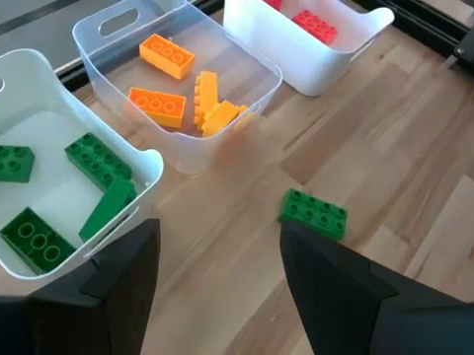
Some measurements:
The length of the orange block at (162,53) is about 7.0 centimetres.
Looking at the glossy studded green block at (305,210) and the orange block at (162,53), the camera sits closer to the glossy studded green block.
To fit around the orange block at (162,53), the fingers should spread 3.7 centimetres.
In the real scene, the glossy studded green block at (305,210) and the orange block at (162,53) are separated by 25.8 centimetres, point to point.
